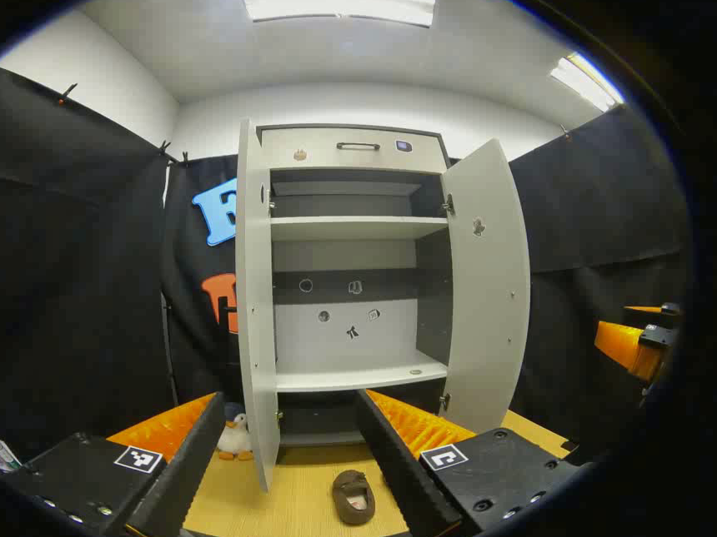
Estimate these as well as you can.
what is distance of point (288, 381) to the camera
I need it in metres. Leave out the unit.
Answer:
0.579
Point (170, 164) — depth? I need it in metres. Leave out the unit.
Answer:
0.971
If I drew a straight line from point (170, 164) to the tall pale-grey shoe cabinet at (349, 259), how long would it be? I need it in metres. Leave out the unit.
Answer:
1.032
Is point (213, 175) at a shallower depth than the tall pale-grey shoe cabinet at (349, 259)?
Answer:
No
